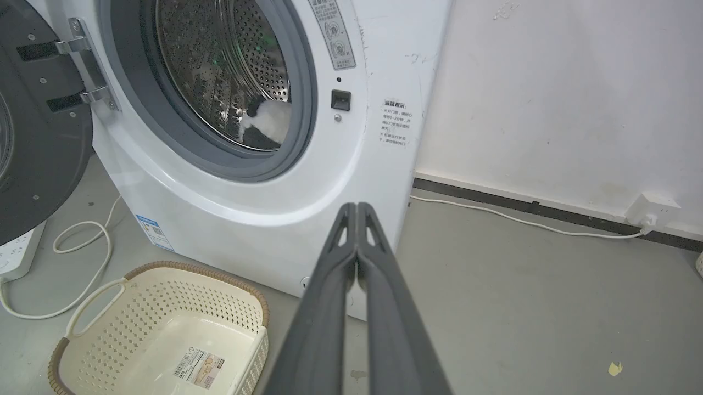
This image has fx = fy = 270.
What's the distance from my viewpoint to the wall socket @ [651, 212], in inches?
28.3 in
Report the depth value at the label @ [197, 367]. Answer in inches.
20.1 in
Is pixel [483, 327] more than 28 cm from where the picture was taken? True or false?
true
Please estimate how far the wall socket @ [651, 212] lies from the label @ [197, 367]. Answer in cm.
120.3 cm
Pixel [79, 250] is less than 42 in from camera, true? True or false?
true
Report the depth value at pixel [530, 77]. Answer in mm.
653 mm
